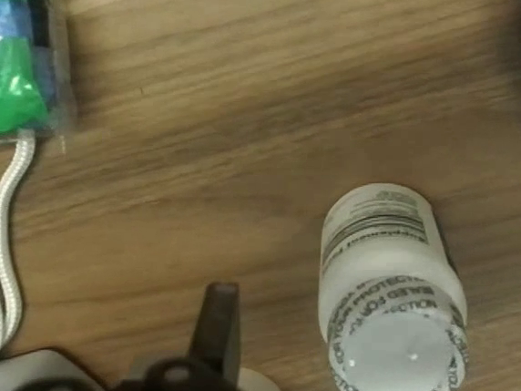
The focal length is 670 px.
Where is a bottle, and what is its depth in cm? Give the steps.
Pixel: (390, 285)
Edges: (319, 301), (465, 296)
Apparent size = sqrt((465 - 319)^2 + (301 - 296)^2) = 146 px
Physical size ≈ 4.3 cm
Depth = focal length * physical size / apparent size = 670 * 4.3 / 146 = 19.7 cm
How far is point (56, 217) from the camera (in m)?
0.267
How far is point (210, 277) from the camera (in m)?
0.274
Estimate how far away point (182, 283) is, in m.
0.276
